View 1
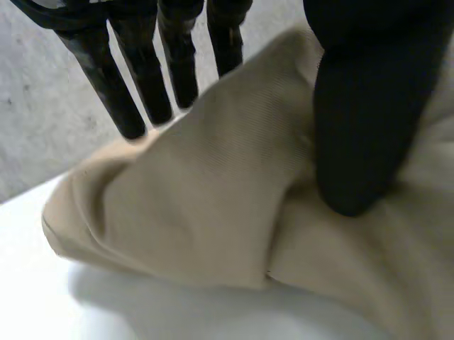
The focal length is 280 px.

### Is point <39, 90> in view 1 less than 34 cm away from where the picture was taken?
No.

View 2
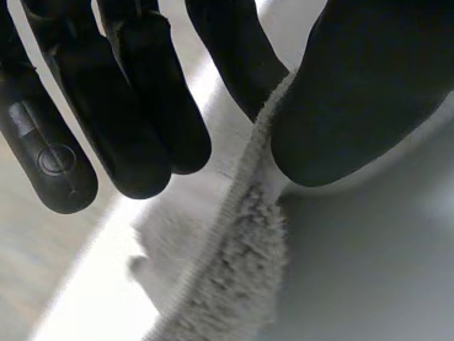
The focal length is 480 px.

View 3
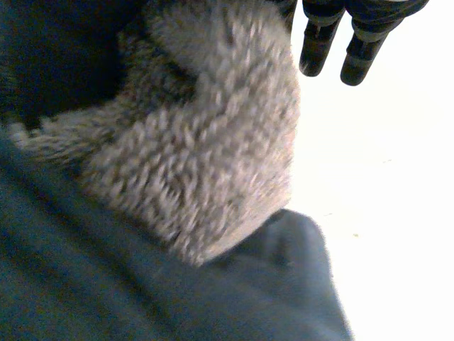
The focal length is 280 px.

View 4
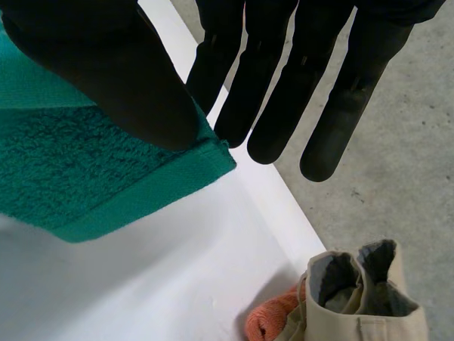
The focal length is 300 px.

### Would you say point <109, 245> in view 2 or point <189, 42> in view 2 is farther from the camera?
Point <189, 42> in view 2.

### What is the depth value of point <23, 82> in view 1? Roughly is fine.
Roughly 50 cm.

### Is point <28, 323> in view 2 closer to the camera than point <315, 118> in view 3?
No.

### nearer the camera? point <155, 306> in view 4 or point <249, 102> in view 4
Point <249, 102> in view 4.

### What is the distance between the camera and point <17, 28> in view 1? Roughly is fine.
Roughly 49 cm.

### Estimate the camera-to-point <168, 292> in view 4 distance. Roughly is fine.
Roughly 25 cm.

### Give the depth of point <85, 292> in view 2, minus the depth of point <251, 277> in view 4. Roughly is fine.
18 cm.

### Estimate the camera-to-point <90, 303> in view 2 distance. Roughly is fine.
Roughly 50 cm.

